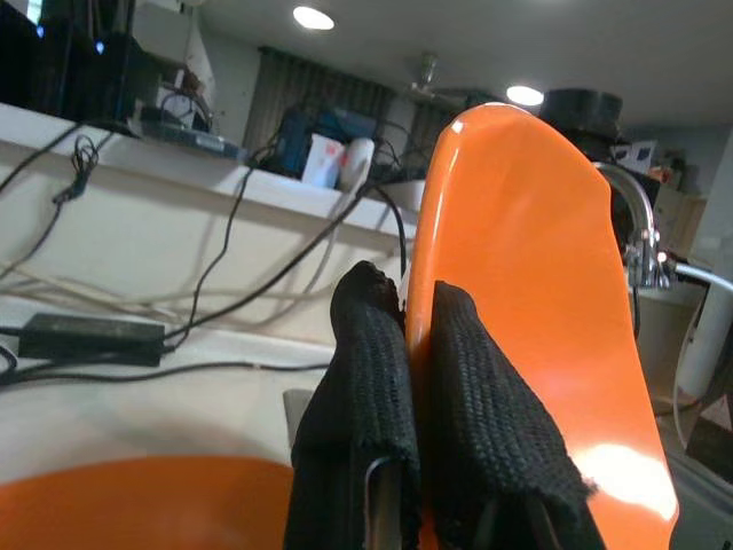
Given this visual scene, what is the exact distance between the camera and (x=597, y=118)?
73.0cm

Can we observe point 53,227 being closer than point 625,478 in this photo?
No

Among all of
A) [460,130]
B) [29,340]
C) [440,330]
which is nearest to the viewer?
[440,330]

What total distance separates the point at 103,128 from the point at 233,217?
6.04 inches

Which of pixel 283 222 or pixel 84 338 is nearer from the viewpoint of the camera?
pixel 84 338

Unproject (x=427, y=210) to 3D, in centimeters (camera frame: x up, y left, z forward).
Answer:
(1.3, -1.1, 9.0)

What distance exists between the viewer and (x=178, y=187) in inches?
19.81

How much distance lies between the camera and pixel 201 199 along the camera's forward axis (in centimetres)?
51.2

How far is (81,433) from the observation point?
356 mm

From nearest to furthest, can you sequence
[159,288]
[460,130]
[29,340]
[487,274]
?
[460,130]
[487,274]
[29,340]
[159,288]

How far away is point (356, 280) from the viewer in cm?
9.4

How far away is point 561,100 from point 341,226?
1.524 ft

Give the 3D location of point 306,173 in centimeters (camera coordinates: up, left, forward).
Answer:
(12.7, 8.1, 57.3)

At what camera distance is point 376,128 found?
22.71 inches

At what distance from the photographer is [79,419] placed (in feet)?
1.21

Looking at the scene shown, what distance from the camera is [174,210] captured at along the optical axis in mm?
508

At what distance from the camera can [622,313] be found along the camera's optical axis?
0.20 metres

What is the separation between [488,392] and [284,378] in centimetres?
50.1

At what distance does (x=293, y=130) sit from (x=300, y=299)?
0.692 feet

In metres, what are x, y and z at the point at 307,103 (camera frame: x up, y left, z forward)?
(0.214, 0.079, 0.571)

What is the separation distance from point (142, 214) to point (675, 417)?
0.77 m

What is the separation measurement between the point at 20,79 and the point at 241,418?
0.43 metres
